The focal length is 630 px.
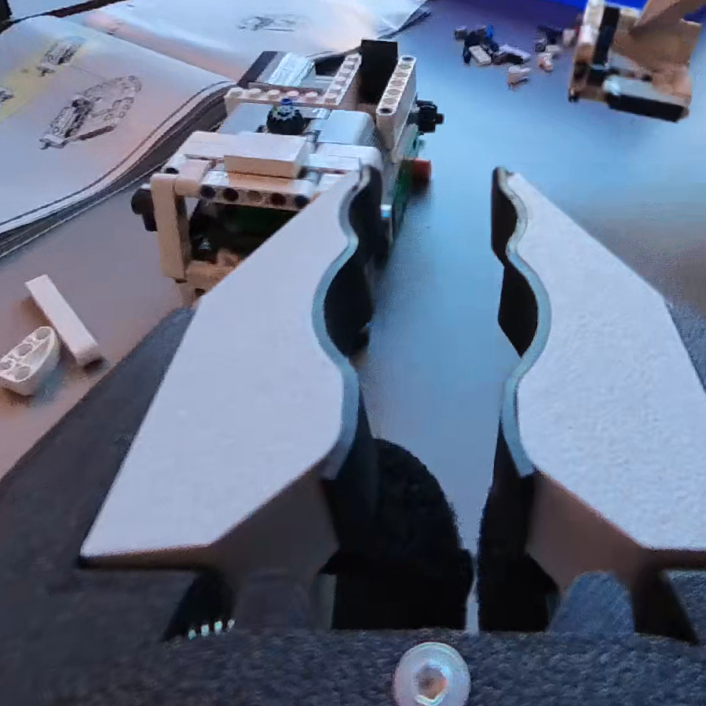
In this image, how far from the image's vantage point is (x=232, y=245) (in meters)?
0.235

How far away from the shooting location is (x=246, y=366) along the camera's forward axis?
8.9 cm

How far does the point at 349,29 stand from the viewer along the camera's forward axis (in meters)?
0.436

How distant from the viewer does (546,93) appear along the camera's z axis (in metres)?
0.365

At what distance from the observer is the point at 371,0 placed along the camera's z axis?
474 mm

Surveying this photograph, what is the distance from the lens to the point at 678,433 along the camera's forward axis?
2.89 inches

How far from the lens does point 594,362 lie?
0.083 metres

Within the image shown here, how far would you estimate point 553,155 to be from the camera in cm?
31.7

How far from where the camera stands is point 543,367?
8.3 centimetres
